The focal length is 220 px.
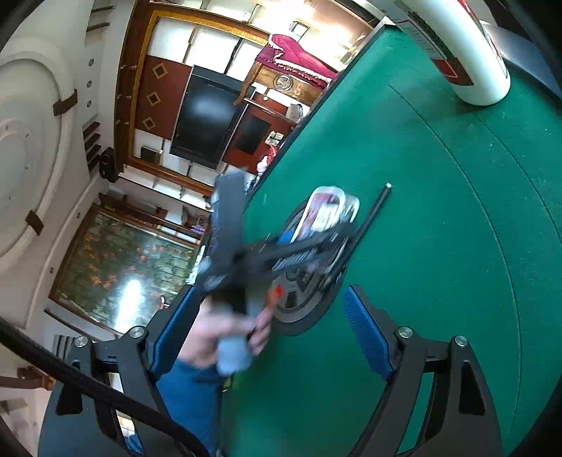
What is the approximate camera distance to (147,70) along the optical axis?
1.61 m

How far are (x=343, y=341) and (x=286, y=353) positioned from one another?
0.10 m

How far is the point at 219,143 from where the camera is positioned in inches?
92.41

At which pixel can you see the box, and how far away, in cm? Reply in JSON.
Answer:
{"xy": [328, 207], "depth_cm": 24.3}

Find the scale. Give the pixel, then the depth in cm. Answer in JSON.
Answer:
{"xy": [302, 306], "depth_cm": 26.4}

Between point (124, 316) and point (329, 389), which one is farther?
point (124, 316)

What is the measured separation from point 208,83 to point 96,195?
2756mm

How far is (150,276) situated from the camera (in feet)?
9.55

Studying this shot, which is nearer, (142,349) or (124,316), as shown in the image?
(142,349)

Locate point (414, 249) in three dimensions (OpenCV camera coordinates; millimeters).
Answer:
(117, 15, 147)

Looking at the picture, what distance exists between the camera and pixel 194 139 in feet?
7.54

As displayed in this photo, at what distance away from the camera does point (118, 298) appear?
2.51m

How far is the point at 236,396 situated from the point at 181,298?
36.5cm

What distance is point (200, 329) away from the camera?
0.646 feet

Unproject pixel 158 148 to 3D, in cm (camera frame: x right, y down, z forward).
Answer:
(-150.9, -110.8, 252.1)

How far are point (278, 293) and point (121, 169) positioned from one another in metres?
3.45

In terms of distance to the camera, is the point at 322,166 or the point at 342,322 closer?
the point at 342,322

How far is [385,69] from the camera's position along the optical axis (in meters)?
0.24

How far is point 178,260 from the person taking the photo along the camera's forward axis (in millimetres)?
3252
